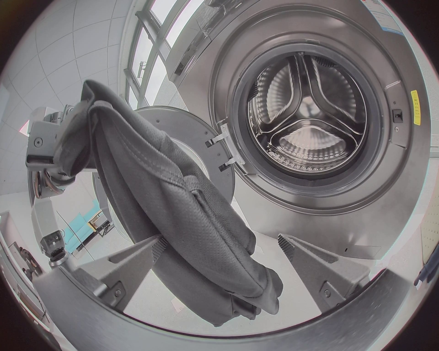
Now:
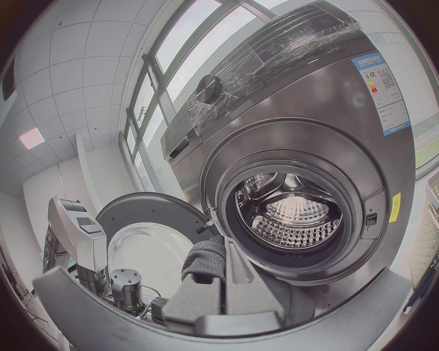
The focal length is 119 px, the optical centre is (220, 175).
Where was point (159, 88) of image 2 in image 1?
[158, 39]
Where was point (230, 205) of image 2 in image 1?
[242, 114]
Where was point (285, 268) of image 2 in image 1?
[305, 188]
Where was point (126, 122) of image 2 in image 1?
[126, 83]
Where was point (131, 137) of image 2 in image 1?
[132, 98]
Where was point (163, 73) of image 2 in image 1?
[161, 24]
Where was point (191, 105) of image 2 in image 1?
[199, 13]
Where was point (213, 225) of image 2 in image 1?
[223, 139]
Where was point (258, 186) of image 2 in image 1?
[271, 117]
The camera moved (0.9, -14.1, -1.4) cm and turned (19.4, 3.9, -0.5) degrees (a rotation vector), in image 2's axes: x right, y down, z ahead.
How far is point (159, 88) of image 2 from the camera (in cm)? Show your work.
Same point in image 1: (158, 39)
Lens distortion: too large to triangulate
Estimated depth: about 136.4 cm
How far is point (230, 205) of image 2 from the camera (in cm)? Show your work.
Same point in image 1: (242, 114)
Lens distortion: too large to triangulate
Estimated depth: about 33.7 cm
